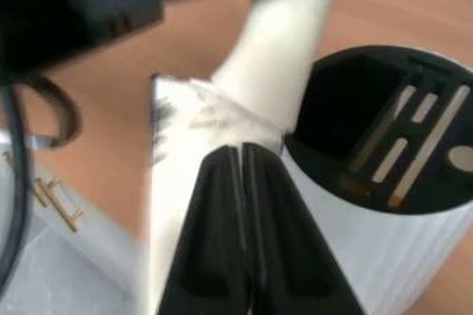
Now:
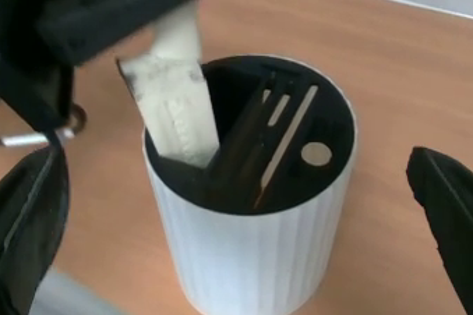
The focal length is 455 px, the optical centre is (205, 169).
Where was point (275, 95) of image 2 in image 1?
[421, 91]
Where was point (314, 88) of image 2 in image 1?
[466, 88]
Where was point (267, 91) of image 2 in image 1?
[410, 86]
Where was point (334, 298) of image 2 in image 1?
[437, 314]
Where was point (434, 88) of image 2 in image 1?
out of view
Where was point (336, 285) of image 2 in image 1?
[441, 300]
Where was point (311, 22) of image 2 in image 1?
[423, 18]
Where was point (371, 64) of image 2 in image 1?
out of view
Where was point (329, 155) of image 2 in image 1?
out of view
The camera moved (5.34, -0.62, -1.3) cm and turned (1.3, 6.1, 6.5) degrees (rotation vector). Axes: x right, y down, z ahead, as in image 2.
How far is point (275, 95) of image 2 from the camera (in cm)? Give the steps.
In image 1: (421, 91)
Lens distortion: small
Without the rotation = (421, 91) rotated by (-1.3, -6.1, -6.5) degrees = (355, 84)
Shift in x = 355 - 275 = 80 px
Pixels from centre = 355 - 205 = 150 px
Depth = (focal length * move right - pixels from centre * move ahead) / shift = (455 * 5.34 - 150 * (-1.3)) / 80 = (2429.7 - (-195)) / 80 = 2624.7 / 80 = 32.8 cm
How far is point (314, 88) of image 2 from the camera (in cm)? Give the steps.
In image 1: (466, 88)
Lens distortion: small
Without the rotation = (466, 88) rotated by (-1.3, -6.1, -6.5) degrees = (395, 78)
Shift in x = 395 - 314 = 81 px
Pixels from centre = 395 - 205 = 190 px
Depth = (focal length * move right - pixels from centre * move ahead) / shift = (455 * 5.34 - 190 * (-1.3)) / 81 = (2429.7 - (-247)) / 81 = 2676.7 / 81 = 33.0 cm
